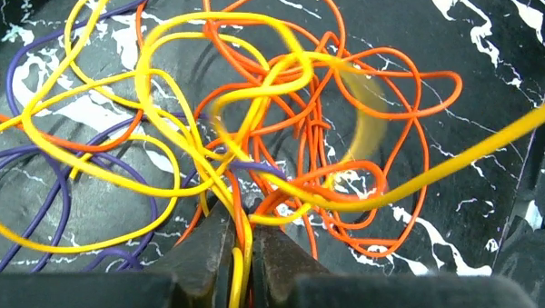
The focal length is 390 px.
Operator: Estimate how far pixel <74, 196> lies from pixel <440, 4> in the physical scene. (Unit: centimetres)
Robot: 19.8
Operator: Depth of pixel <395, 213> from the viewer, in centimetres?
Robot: 17.5
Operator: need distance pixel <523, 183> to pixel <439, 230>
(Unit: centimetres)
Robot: 6.1
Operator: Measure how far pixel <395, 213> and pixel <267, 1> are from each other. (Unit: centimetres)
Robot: 10.9
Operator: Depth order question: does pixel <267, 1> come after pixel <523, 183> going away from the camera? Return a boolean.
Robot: false
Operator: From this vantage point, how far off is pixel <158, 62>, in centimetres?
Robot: 15.3
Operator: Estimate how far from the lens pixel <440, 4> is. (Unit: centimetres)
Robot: 21.0
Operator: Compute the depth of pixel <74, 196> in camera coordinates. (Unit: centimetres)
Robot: 13.3
